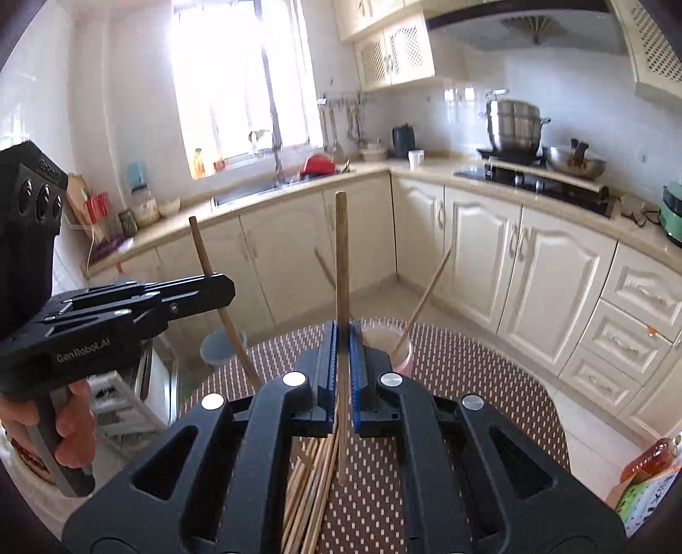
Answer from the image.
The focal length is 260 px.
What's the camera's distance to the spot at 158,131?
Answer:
Maybe 115.8 cm.
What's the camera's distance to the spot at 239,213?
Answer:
Maybe 111.3 cm.
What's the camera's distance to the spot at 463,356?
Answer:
Maybe 36.2 cm.
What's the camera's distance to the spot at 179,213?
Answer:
Maybe 129.5 cm.
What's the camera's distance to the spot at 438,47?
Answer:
Maybe 104.4 cm.
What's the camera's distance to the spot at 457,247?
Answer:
Maybe 119.3 cm.
